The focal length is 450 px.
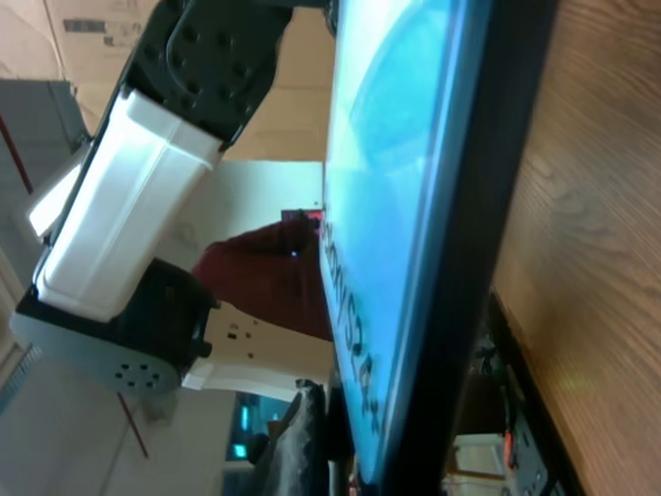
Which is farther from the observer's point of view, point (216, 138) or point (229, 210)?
point (229, 210)

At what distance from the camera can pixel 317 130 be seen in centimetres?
89.3

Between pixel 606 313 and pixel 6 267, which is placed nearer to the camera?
pixel 606 313

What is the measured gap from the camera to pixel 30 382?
284.1 centimetres

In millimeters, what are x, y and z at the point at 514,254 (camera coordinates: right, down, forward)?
(214, 7, 509)

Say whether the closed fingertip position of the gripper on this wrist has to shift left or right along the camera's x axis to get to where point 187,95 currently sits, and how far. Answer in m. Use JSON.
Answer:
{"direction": "left", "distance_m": 0.071}

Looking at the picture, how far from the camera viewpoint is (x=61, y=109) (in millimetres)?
3138

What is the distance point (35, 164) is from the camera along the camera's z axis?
3.088 m

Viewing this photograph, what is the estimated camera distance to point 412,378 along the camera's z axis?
0.050 metres

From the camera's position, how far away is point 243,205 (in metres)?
3.740

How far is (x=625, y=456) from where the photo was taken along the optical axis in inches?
12.44

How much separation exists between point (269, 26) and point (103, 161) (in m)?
0.120

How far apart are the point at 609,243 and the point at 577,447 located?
0.184m

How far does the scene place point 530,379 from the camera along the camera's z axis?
461mm

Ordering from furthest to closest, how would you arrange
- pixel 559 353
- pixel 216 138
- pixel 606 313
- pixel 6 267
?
1. pixel 6 267
2. pixel 559 353
3. pixel 606 313
4. pixel 216 138

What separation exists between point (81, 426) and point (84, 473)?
1.008 feet

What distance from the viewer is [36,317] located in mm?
304

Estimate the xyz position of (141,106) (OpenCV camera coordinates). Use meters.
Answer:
(-0.091, -0.068, 0.219)

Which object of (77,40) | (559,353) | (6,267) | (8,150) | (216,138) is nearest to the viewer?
(216,138)

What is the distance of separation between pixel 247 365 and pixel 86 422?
3.470m

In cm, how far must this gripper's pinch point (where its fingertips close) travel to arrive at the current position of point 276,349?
30.3

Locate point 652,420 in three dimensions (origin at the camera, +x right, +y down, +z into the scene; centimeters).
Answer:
(21.7, 11.7, 28.9)

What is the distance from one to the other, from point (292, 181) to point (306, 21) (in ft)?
9.301

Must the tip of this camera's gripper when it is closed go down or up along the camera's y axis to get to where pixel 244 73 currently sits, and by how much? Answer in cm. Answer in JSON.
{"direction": "up", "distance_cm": 11.4}

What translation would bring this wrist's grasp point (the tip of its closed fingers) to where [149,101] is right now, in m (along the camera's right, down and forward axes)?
(-0.091, -0.104, 0.122)

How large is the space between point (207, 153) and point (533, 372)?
40.3 cm
